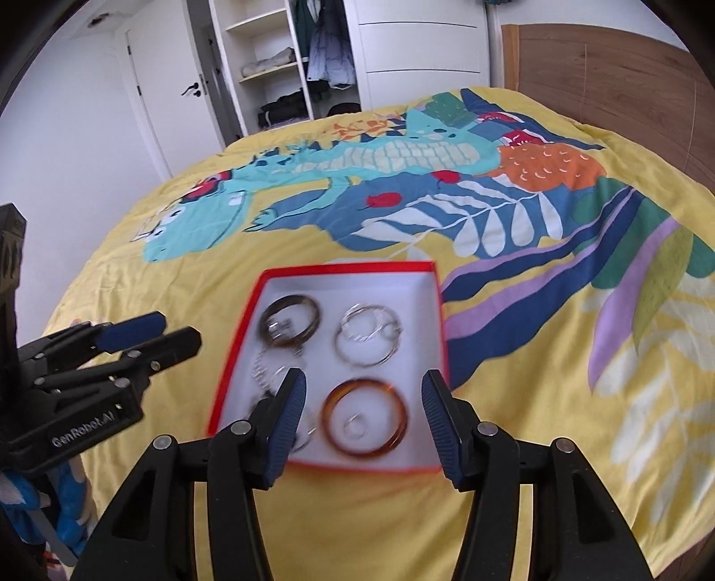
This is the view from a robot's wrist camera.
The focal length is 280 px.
Q1. Which one is closer up, the spot at pixel (347, 524) or the spot at pixel (304, 94)? Use a full sentence.
A1. When the spot at pixel (347, 524) and the spot at pixel (304, 94) are compared by distance to the camera, the closer is the spot at pixel (347, 524).

Q2. The spot at pixel (403, 302) is how far from the camera? I need it in inches. Use a full sentence.
A2. The spot at pixel (403, 302) lies at roughly 11.8 in from the camera.

Q3. How far from the camera would you say the spot at pixel (539, 199) is? I need it in inches. Use a full sentence.
A3. In camera coordinates, the spot at pixel (539, 199) has a depth of 14.4 in.

Q4. What's the range from the camera to the spot at pixel (510, 114)? I need it in inches. Use a full sentence.
A4. Measured from the camera, the spot at pixel (510, 114) is 22.0 in away.

Q5. Tell me: the spot at pixel (342, 136) or the spot at pixel (569, 273), which is nearer the camera? Use a full sentence.
A5. In the comparison between the spot at pixel (342, 136) and the spot at pixel (569, 273), the closer to the camera is the spot at pixel (569, 273).

Q6. What's the length of the vector from the spot at pixel (342, 136) to the spot at pixel (510, 114)? I need it in inches. Use a full sentence.
A6. As the crow flies, the spot at pixel (342, 136) to the spot at pixel (510, 114) is 20.4 in.

Q7. How distant is the spot at pixel (539, 199) from the spot at pixel (304, 94)? I need it in inches. Use a full sentence.
A7. The distance of the spot at pixel (304, 94) from the spot at pixel (539, 199) is about 55.0 in.

